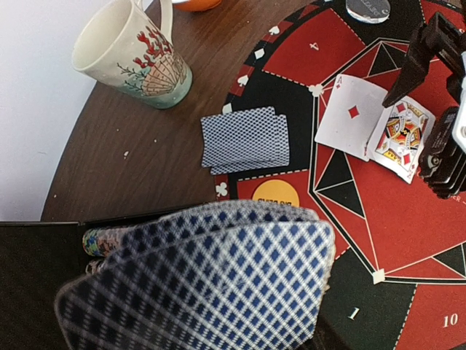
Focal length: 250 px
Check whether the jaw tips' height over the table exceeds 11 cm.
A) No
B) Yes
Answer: B
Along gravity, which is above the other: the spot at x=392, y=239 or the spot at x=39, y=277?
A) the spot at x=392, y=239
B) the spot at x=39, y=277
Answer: B
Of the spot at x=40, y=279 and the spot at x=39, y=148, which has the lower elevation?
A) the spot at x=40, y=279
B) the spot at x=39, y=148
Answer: B
